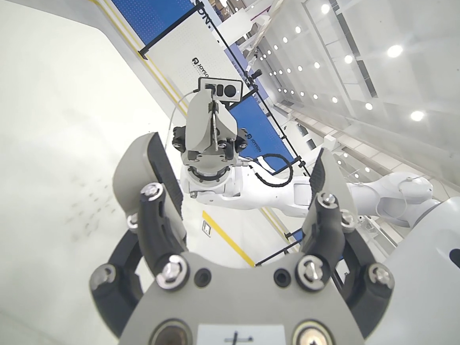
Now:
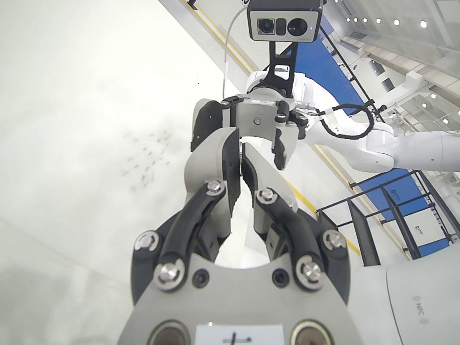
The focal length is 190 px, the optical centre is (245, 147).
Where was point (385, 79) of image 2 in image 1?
[309, 140]
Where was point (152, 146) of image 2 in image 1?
[99, 192]
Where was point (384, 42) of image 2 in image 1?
[307, 110]
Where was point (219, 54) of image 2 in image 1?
[165, 101]
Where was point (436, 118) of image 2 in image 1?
[349, 173]
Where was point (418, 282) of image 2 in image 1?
hidden
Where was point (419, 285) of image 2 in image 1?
hidden
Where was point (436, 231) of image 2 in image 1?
hidden
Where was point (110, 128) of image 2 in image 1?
[57, 171]
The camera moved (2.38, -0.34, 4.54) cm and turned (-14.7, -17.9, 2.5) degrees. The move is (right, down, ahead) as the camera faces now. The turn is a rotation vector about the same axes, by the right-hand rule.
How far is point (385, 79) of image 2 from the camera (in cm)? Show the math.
Match in image 1: (309, 140)
Lens distortion: too large to triangulate
Depth by eye ≈ 530.7 cm
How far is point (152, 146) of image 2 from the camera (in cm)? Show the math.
Match in image 1: (99, 192)
Lens distortion: too large to triangulate
Depth by eye ≈ 29.1 cm
